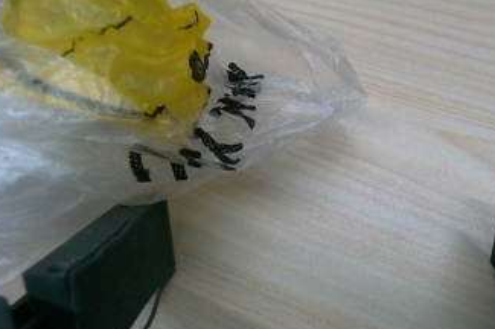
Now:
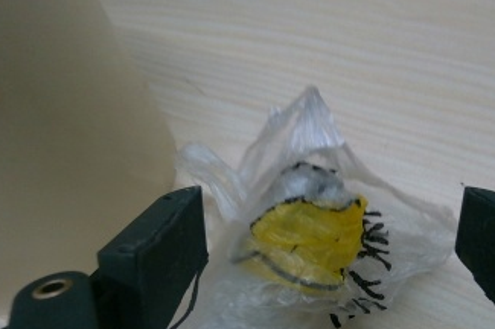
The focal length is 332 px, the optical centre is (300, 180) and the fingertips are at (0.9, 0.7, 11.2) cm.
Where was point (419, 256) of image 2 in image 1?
[304, 124]
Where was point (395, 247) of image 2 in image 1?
[265, 103]
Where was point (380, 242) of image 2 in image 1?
[243, 95]
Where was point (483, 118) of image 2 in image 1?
out of view
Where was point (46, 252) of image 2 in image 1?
out of view
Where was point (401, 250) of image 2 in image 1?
[274, 109]
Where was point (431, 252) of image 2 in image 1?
[324, 123]
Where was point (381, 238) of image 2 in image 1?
[246, 89]
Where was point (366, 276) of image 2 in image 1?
[219, 137]
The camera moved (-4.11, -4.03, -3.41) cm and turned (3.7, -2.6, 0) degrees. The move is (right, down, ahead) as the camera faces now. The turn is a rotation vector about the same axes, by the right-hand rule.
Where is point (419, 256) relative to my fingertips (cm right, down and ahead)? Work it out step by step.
Same point in image 1: (304, 124)
Lens distortion: small
With the camera's turn undone = (304, 124) rotated by (-3.7, 2.6, 0) degrees = (319, 146)
Disparity in y = 146 - 256 = -110 px
Pixels from centre = 146 - 180 = -34 px
Depth = (focal length * move down - pixels from centre * move ahead) / disparity = (332 * (-4.03) - (-34) * (-3.41)) / (-110) = (-1337.96 - 115.94) / (-110) = -1453.9 / (-110) = 13.2 cm
Right of the camera = (x - centre x) * depth / focal length = (419 - 300) * 13.2 / 332 = 4.7 cm
Down from the camera = (y - centre y) * depth / focal length = (256 - 180) * 13.2 / 332 = 3.0 cm
From the fingertips = (right, down, depth) - fingertips = (4.7, 3.0, 13.2) - (0.9, 0.7, 11.2) = (3.8, 2.3, 2.0) cm
Between the fingers? no
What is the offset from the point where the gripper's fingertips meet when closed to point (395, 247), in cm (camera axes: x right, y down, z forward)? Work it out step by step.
Same point in image 1: (265, 103)
Lens distortion: small
With the camera's turn undone = (265, 103) rotated by (-3.7, 2.6, 0) degrees = (281, 126)
Disparity in y = 126 - 247 = -121 px
Pixels from centre = 126 - 180 = -54 px
Depth = (focal length * move down - pixels from centre * move ahead) / disparity = (332 * (-4.03) - (-54) * (-3.41)) / (-121) = (-1337.96 - 184.14) / (-121) = -1522.1 / (-121) = 12.6 cm
Right of the camera = (x - centre x) * depth / focal length = (395 - 300) * 12.6 / 332 = 3.6 cm
Down from the camera = (y - centre y) * depth / focal length = (247 - 180) * 12.6 / 332 = 2.5 cm
From the fingertips = (right, down, depth) - fingertips = (3.6, 2.5, 12.6) - (0.9, 0.7, 11.2) = (2.7, 1.8, 1.4) cm
Between the fingers? no
